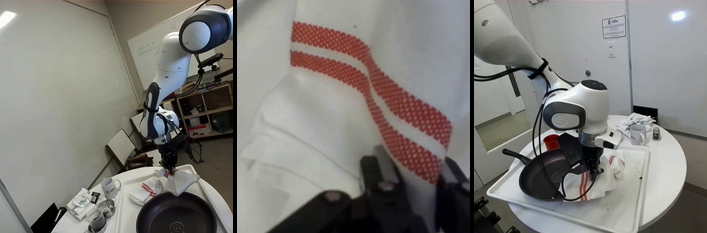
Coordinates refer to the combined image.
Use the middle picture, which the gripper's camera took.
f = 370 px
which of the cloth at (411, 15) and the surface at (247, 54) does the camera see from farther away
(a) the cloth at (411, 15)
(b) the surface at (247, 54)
b
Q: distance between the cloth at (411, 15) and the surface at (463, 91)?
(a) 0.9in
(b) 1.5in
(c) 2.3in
b
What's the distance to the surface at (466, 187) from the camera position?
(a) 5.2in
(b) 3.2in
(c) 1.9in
a
